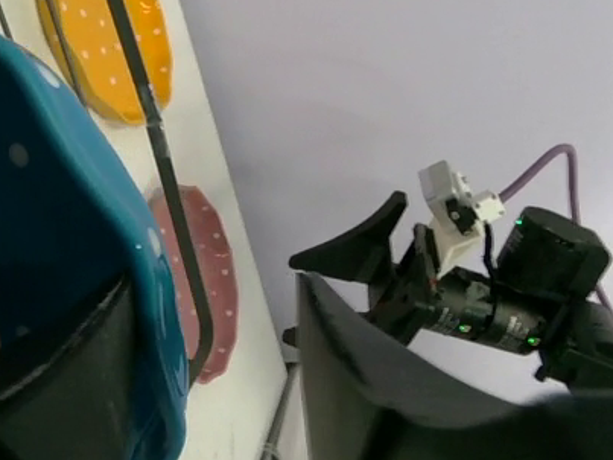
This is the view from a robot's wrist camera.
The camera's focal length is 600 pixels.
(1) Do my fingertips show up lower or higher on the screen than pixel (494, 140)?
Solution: The fingertips are lower in the picture.
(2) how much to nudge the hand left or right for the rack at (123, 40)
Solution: Relative to the jaws, the side-to-side position of the rack at (123, 40) is 0.063 m left.
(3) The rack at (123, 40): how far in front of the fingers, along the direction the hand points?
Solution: The rack at (123, 40) lies ahead of the gripper tips, along the gripper axis, by 0.201 m.
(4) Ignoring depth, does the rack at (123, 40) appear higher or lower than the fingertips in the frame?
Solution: The rack at (123, 40) is higher in the frame.
